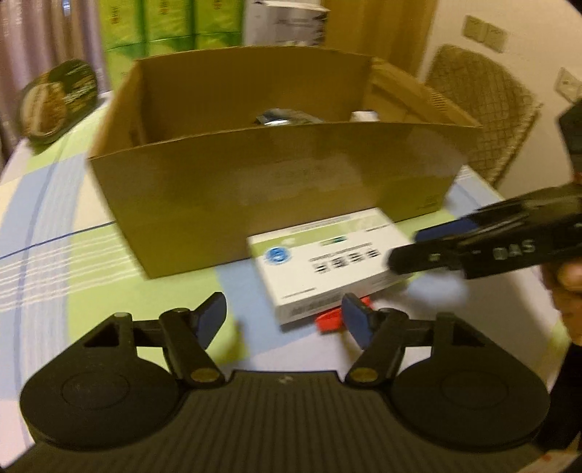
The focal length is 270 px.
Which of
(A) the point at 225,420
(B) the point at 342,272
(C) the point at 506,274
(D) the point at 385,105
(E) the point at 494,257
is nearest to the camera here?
(A) the point at 225,420

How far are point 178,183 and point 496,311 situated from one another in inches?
12.41

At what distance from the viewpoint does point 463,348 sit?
0.06 m

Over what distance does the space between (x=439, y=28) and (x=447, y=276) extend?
3.234 ft

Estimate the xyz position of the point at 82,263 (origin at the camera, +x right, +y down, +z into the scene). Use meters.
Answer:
(-0.195, 0.031, 0.206)

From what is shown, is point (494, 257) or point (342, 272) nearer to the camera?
point (494, 257)

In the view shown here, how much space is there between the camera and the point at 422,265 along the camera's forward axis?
14.0 cm

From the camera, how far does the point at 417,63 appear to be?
0.81 meters

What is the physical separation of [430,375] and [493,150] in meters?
0.88

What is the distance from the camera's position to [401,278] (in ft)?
0.64

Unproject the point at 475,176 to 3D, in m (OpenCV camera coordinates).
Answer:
(0.339, -0.097, 0.387)

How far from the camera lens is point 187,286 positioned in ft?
0.69

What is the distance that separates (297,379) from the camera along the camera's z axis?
0.195 feet

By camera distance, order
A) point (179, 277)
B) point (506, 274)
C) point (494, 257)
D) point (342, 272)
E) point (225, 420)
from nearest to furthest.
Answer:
1. point (225, 420)
2. point (494, 257)
3. point (342, 272)
4. point (179, 277)
5. point (506, 274)

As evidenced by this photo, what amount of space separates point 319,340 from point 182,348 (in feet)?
0.46

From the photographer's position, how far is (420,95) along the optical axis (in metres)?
0.27

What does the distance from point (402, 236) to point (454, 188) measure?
228mm

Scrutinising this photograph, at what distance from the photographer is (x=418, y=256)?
0.14 metres

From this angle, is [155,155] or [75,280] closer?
[155,155]

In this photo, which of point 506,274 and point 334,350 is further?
point 506,274

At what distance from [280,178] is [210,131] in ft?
0.73

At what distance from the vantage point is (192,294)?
0.21m

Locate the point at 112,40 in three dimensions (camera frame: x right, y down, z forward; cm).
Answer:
(-28.7, -31.8, 29.5)
